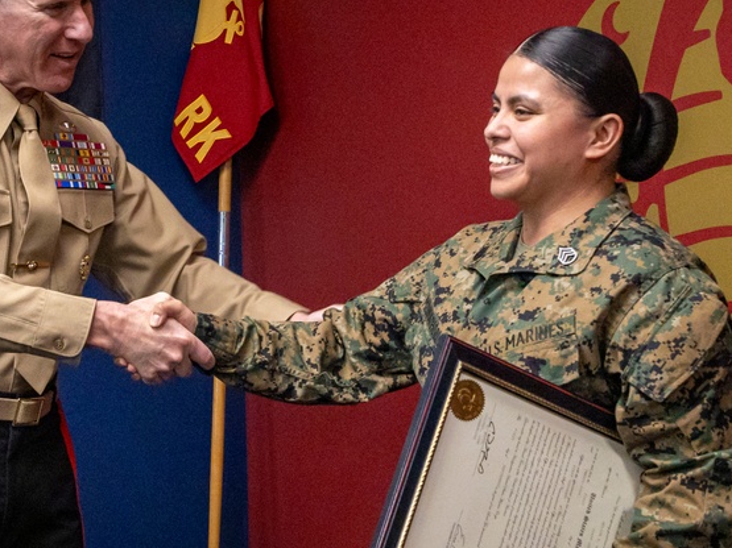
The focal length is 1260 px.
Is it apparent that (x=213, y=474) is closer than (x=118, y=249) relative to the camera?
No

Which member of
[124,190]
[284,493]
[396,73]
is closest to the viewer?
[124,190]

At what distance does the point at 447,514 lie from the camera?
5.11ft

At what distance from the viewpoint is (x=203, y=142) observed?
372cm

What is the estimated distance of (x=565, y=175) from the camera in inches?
69.1

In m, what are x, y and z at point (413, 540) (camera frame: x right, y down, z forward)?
(0.06, 0.32, 1.53)

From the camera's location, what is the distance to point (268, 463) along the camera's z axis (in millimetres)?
3887

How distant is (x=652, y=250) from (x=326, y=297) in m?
1.98

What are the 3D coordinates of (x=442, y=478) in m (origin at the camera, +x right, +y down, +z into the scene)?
(0.09, 0.25, 1.56)

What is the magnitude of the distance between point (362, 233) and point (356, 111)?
1.08 ft

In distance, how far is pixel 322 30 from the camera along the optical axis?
3532 mm

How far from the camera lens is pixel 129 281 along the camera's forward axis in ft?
8.31

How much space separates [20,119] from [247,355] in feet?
2.07

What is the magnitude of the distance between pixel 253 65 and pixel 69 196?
148cm

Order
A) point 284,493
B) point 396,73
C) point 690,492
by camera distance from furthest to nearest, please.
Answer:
point 284,493 > point 396,73 > point 690,492

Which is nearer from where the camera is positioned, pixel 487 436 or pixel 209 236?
pixel 487 436

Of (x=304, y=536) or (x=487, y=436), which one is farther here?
(x=304, y=536)

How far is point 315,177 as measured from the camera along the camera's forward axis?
3.59 m

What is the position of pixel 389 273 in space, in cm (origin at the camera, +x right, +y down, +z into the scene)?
(6, 0, 329)

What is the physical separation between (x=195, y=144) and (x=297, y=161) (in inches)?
12.7

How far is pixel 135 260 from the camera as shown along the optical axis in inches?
99.2

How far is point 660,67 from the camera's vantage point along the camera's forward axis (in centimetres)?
245

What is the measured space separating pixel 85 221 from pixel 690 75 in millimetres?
1152
